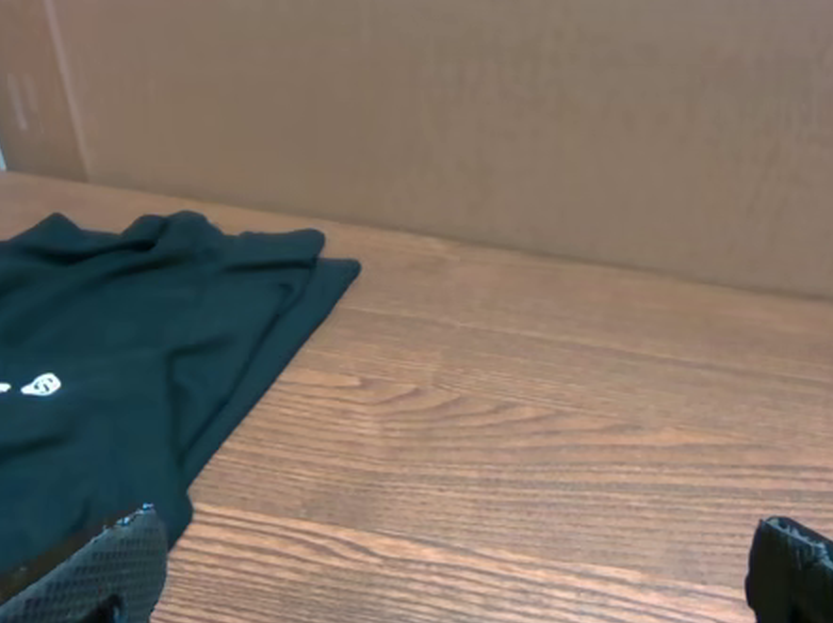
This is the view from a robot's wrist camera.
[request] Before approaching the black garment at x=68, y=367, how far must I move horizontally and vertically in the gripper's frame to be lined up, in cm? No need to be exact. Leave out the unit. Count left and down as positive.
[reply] 23, 11
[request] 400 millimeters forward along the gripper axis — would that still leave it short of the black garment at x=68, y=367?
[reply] No
